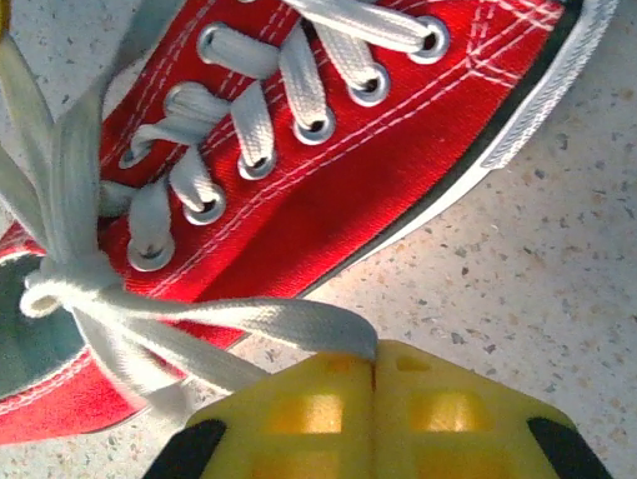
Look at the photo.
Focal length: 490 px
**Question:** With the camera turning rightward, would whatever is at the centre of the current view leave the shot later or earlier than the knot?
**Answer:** later

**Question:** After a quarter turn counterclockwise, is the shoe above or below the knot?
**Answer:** above

